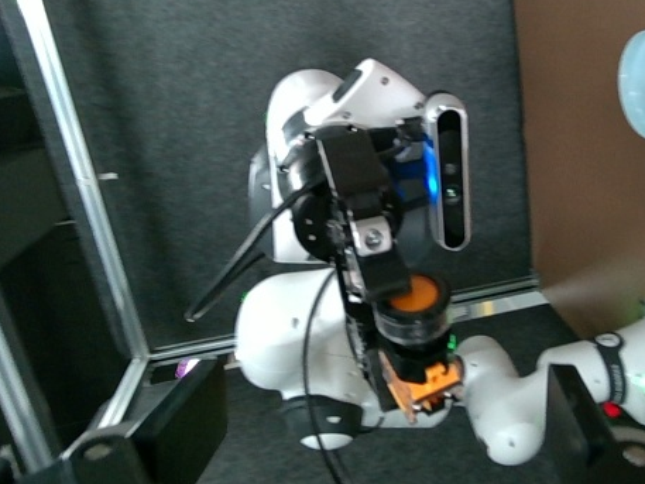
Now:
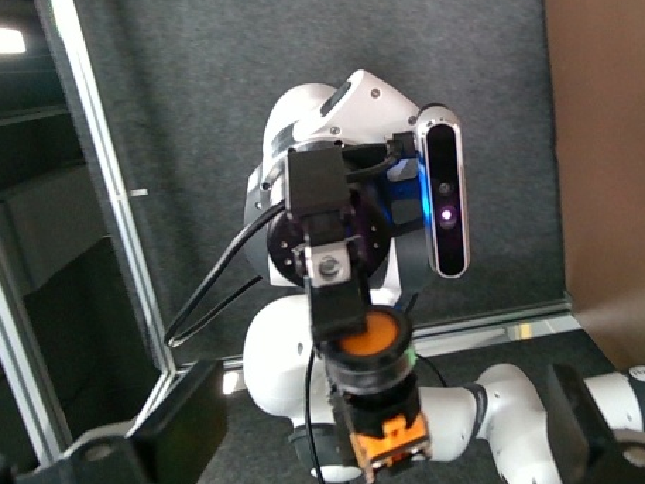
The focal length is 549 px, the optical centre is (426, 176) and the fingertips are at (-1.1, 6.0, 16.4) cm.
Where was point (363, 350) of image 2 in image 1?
[410, 307]
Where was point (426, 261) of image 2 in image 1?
[426, 236]
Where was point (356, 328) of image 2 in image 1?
[403, 289]
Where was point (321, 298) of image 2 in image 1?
[368, 265]
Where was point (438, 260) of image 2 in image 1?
[443, 234]
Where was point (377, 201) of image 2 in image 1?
[391, 180]
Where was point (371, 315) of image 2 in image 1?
[414, 278]
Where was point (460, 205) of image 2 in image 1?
[463, 184]
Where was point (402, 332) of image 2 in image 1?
[442, 293]
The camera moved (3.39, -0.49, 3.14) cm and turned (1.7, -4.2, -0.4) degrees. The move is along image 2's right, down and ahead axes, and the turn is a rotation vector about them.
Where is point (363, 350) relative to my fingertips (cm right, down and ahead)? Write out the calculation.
Match in image 1: (410, 307)
Lens distortion: small
Without the rotation = (410, 307) rotated by (-1.7, 4.2, 0.4) degrees = (449, 324)
Shift in x = 449 - 363 = 86 px
Pixels from centre = 449 - 426 = 23 px
Depth = (focal length · move right - pixels from centre · move ahead) / shift = (549 · 3.39 - 23 · 3.14) / 86 = (1861.11 - 72.22) / 86 = 1788.89 / 86 = 20.8 cm
Right of the camera = (x - centre x) · depth / focal length = (363 - 426) · 20.8 / 549 = -2.4 cm
Down from the camera = (y - centre y) · depth / focal length = (350 - 176) · 20.8 / 549 = 6.6 cm
Offset = (right, down, depth) - fingertips = (-2.4, 6.6, 20.8) - (-1.1, 6.0, 16.4) = (-1.3, 0.6, 4.4) cm
Is that point where the fingertips would close? no
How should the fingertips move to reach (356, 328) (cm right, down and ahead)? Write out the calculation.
Match in image 1: (403, 289)
Lens distortion: small
Without the rotation = (403, 289) rotated by (-1.7, 4.2, 0.4) degrees = (442, 306)
Shift in x = 442 - 356 = 86 px
Pixels from centre = 442 - 426 = 16 px
Depth = (focal length · move right - pixels from centre · move ahead) / shift = (549 · 3.39 - 16 · 3.14) / 86 = (1861.11 - 50.24) / 86 = 1810.87 / 86 = 21.1 cm
Right of the camera = (x - centre x) · depth / focal length = (356 - 426) · 21.1 / 549 = -2.7 cm
Down from the camera = (y - centre y) · depth / focal length = (328 - 176) · 21.1 / 549 = 5.8 cm
Offset = (right, down, depth) - fingertips = (-2.7, 5.8, 21.1) - (-1.1, 6.0, 16.4) = (-1.6, -0.2, 4.7) cm
Is that point where the fingertips would close? no
